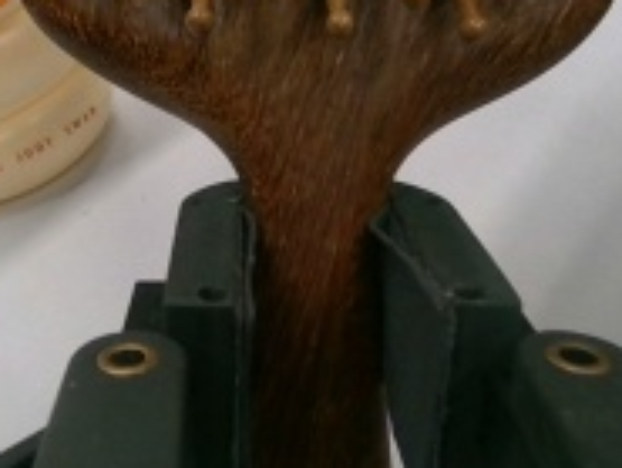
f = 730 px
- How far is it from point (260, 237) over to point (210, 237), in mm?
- roughly 7 millimetres
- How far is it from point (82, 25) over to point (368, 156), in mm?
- roughly 38 millimetres
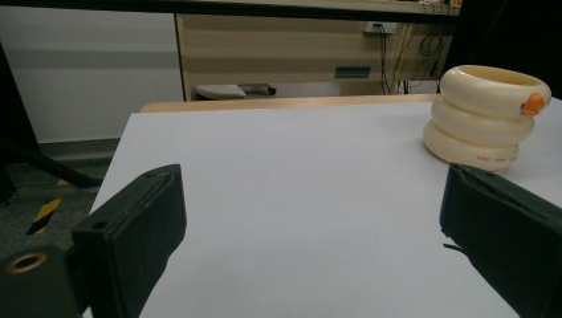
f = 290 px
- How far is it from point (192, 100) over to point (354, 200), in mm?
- roughly 1331 millimetres
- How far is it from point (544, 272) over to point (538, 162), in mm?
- roughly 395 millimetres
